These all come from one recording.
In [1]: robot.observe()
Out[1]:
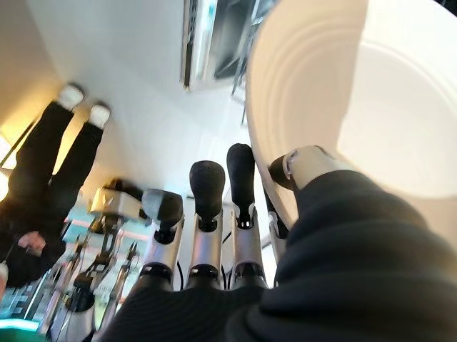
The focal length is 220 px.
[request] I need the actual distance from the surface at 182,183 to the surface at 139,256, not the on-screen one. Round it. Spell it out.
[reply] Seventy-four centimetres.
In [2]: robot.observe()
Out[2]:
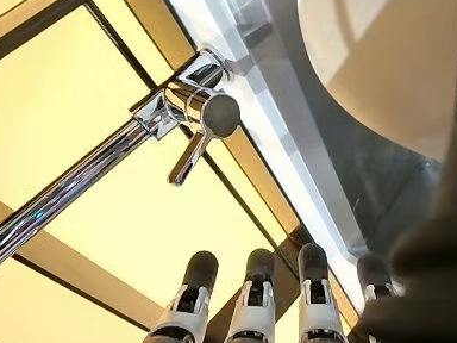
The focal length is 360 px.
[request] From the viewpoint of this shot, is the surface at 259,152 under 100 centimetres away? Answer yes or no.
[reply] Yes.
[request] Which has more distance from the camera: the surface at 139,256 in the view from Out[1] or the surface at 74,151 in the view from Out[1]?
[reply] The surface at 139,256 in the view from Out[1].
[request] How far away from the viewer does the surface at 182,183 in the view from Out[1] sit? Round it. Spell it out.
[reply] One hundred eighty-seven centimetres.
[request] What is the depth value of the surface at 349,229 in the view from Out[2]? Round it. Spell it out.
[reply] Sixty-two centimetres.
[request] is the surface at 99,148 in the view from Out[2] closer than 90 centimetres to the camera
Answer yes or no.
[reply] Yes.
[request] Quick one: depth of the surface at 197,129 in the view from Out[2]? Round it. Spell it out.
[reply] Thirty-six centimetres.
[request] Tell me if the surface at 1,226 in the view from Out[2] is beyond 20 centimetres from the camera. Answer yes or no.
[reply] Yes.
